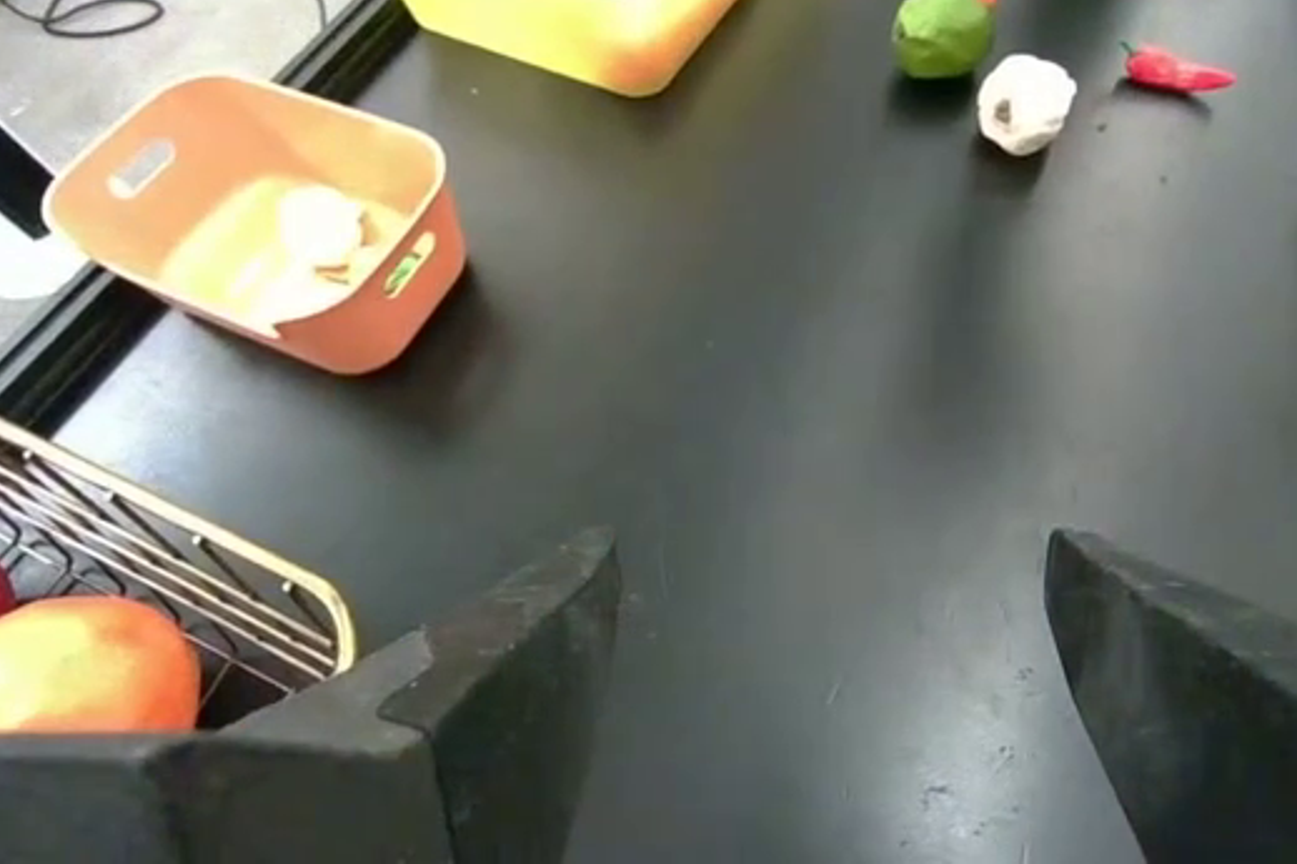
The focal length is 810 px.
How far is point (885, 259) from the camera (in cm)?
38.1
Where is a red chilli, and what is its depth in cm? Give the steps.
Position in the image: (1160, 71)
Endpoints: (1127, 61), (1229, 86)
Apparent span = sqrt((1229 - 1127)**2 + (86 - 61)**2) = 105 px
True span ~ 5.3 cm
Distance from the camera = focal length * true span / apparent span = 810 * 5.3 / 105 = 40.9 cm
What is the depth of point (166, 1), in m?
1.848
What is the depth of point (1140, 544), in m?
0.313
